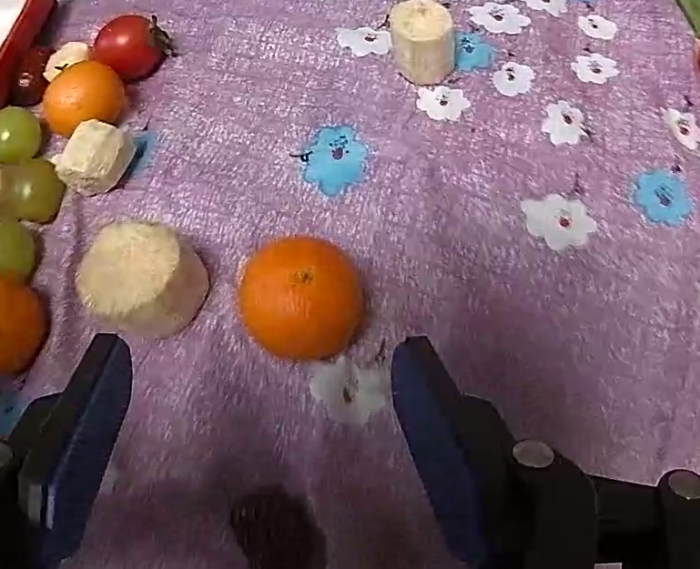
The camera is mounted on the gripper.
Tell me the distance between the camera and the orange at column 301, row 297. About 15.1 centimeters.
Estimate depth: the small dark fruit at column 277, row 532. About 14.9 centimeters.
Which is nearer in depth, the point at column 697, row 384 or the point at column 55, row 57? The point at column 697, row 384.
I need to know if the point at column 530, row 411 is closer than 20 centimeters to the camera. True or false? True.
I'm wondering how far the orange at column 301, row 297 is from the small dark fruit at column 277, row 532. About 6.8 centimeters.
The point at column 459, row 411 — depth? About 9.6 centimeters.
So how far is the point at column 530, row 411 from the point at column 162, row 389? About 11.3 centimeters.
